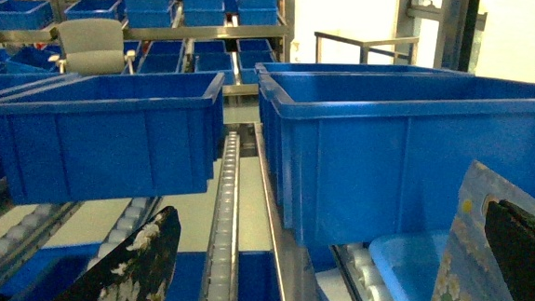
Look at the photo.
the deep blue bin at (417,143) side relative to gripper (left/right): right
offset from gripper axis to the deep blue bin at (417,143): 11.9 cm right and 15.4 cm down
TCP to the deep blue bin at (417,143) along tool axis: 27.6 cm
